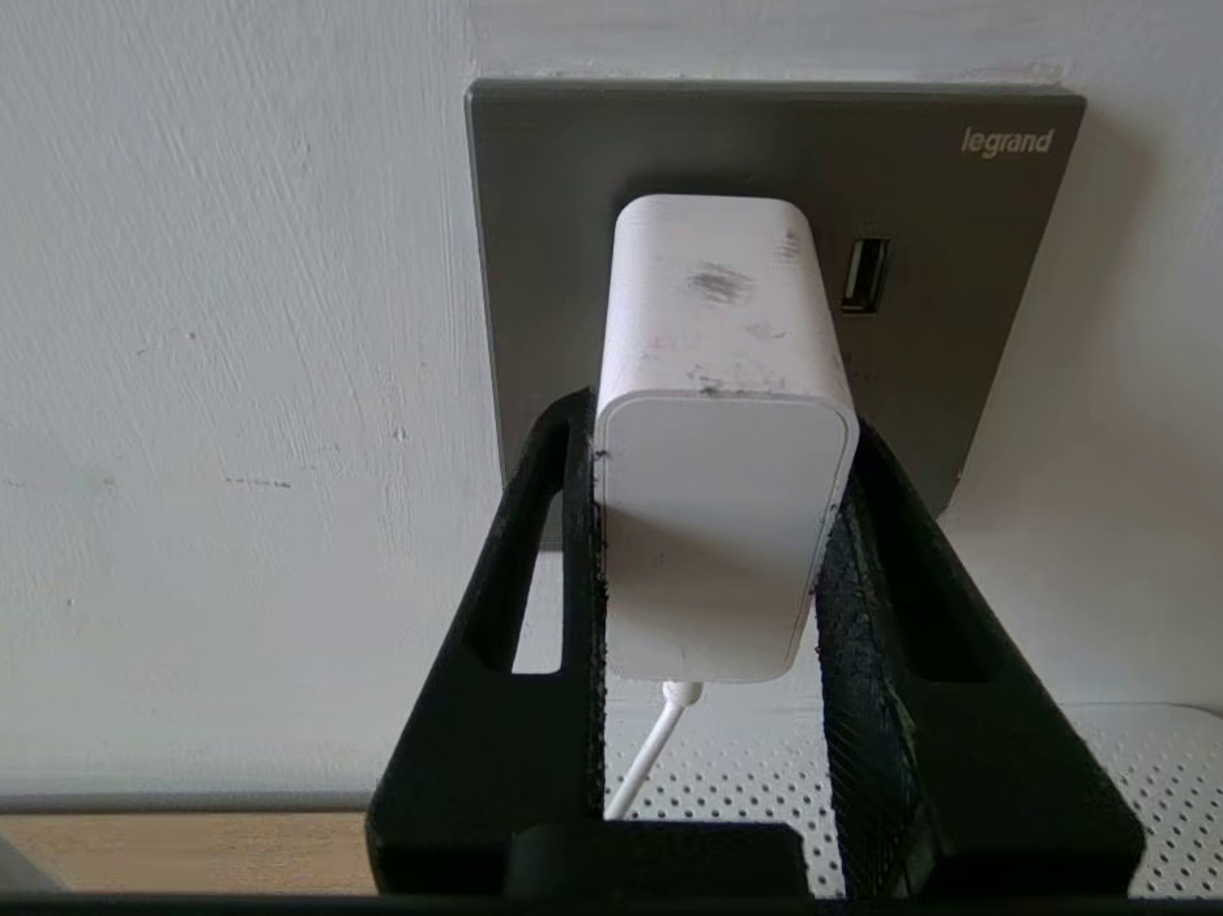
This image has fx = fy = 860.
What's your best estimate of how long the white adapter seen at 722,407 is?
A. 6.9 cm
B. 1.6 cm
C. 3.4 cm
A. 6.9 cm
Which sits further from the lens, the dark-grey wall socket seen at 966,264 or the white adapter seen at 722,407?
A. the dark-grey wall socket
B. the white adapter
A. the dark-grey wall socket
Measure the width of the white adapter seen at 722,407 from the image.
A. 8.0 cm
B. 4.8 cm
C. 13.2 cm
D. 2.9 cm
D. 2.9 cm
